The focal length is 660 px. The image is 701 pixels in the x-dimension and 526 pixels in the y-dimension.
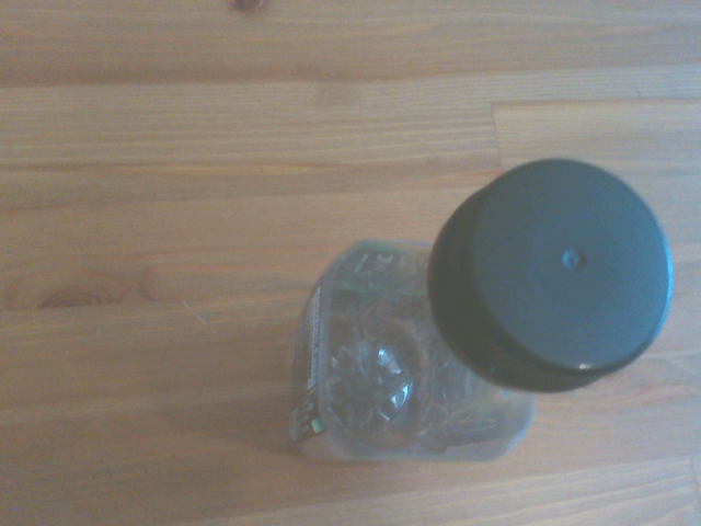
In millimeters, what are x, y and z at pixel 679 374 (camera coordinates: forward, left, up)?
(326, -162, -50)

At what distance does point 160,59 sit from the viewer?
1.066 ft

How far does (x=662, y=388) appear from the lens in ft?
1.06

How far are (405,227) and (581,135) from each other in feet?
0.37

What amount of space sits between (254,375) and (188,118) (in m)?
0.13

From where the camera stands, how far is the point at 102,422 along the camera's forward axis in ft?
0.90

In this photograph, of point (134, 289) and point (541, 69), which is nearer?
point (134, 289)

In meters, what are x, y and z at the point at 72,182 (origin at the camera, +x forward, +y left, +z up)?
(0.301, 0.124, 0.040)

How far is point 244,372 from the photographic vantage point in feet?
0.95

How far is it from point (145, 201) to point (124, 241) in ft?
0.07

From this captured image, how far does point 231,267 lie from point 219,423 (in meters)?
0.07

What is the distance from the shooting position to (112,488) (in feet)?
0.88

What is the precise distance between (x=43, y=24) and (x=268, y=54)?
0.11m

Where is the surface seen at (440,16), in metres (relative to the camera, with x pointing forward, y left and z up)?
(0.360, -0.050, 0.137)

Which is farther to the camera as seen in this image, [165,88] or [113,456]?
[165,88]

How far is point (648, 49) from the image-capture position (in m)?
0.38

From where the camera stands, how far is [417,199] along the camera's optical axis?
0.33m

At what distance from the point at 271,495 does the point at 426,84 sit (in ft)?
0.71

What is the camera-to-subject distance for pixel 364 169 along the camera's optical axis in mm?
328

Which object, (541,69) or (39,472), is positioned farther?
(541,69)

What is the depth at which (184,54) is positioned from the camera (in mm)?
328
